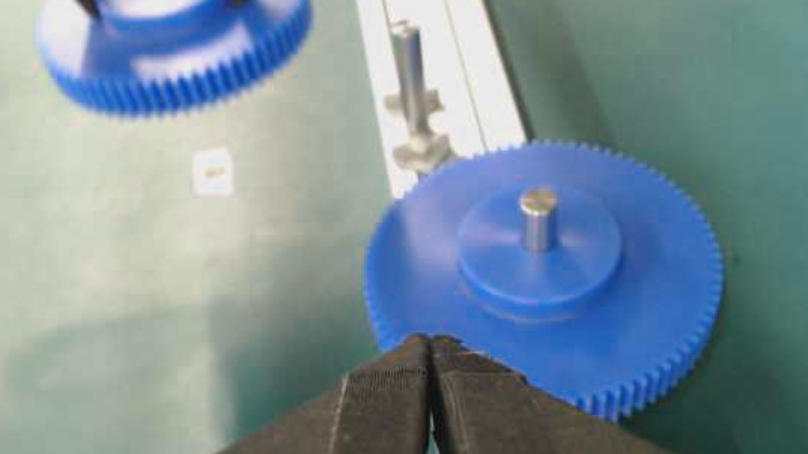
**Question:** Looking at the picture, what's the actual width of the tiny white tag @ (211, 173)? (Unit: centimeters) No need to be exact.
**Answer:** 2 cm.

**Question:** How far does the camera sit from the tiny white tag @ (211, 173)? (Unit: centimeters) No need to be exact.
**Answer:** 46 cm.

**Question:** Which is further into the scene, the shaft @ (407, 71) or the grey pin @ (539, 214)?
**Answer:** The shaft.

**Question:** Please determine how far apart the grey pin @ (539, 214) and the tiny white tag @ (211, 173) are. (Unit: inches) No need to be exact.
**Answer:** 8 in.

